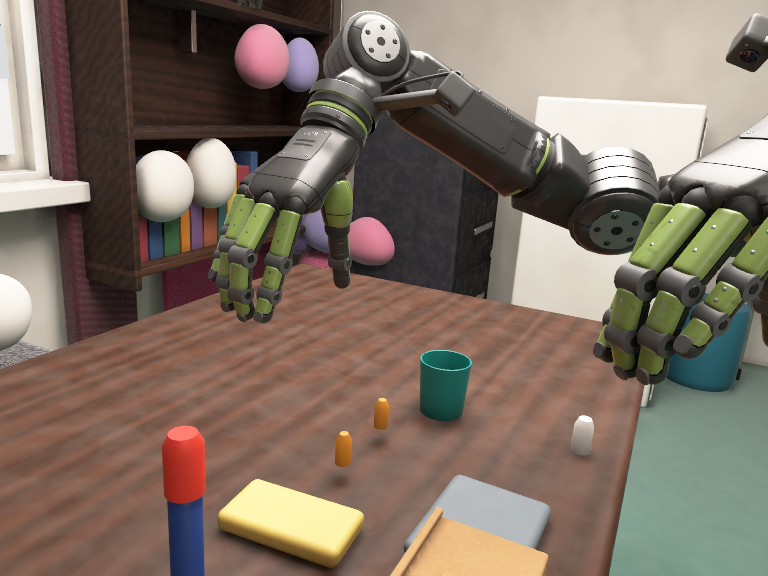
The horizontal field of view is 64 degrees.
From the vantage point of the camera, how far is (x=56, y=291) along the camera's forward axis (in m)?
2.35

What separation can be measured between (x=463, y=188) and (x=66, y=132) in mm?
1581

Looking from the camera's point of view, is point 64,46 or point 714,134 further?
point 714,134

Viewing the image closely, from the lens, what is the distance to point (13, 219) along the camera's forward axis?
2146 mm

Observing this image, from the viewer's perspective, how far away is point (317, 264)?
3179 mm

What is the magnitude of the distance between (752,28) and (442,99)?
8.62 inches

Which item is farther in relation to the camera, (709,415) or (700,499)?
(709,415)

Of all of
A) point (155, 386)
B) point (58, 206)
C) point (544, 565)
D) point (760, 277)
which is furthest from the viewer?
point (58, 206)

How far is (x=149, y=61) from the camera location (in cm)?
238.8

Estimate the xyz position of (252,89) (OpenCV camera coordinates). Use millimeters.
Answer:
(-637, -961, 2967)

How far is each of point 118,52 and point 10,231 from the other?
2.430ft

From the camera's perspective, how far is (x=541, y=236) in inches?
101.53

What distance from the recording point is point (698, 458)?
86.90 inches

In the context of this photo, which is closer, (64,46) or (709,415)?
(64,46)

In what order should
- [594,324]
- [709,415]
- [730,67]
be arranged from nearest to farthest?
[594,324], [709,415], [730,67]

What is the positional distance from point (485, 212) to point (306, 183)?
105.91 inches

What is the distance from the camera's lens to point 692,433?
2.38 meters

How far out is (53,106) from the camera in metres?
2.09

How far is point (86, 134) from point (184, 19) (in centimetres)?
67.7

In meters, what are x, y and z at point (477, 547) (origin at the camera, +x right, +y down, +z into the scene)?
(0.072, 0.201, 0.475)

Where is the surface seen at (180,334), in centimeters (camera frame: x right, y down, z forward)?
(-35.5, 8.1, 107.0)

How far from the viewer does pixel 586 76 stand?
10.328 ft

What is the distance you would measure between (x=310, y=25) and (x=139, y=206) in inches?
49.66
